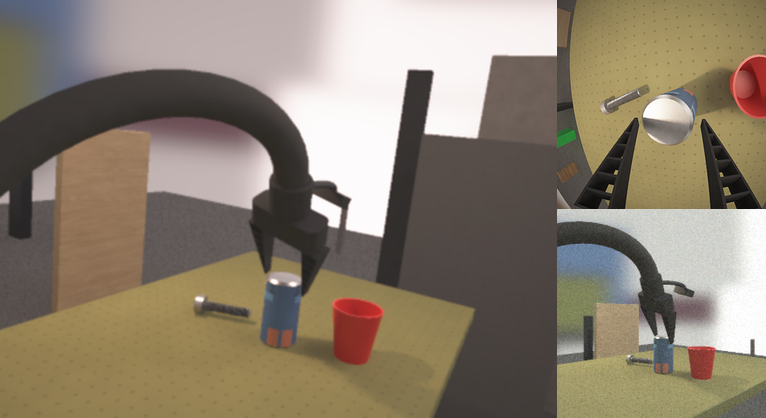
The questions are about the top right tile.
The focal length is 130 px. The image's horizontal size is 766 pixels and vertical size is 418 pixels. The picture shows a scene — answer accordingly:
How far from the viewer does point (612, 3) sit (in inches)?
10.63

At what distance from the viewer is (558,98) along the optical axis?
4.890 ft

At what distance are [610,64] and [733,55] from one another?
28.7 centimetres

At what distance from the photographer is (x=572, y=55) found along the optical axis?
0.348 meters

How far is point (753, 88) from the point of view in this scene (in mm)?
209

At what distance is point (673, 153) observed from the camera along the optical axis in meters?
0.293

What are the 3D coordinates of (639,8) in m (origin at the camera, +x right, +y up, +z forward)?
(-0.056, 0.234, 0.251)

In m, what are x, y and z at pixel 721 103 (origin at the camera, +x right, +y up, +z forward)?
(0.121, 0.002, 0.239)

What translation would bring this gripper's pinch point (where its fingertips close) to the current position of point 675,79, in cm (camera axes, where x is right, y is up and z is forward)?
(1.8, 7.3, 10.1)

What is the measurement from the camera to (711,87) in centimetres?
24.0

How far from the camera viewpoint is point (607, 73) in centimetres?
31.0

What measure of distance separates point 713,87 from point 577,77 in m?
0.394

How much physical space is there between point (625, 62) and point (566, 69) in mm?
1606

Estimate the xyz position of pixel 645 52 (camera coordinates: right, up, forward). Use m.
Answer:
(-0.037, 0.116, 0.268)

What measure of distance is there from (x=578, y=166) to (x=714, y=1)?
2.467 m

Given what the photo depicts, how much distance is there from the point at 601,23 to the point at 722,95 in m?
0.366

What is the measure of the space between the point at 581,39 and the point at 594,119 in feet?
0.857

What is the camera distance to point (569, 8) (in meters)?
1.182

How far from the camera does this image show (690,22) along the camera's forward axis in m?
0.226
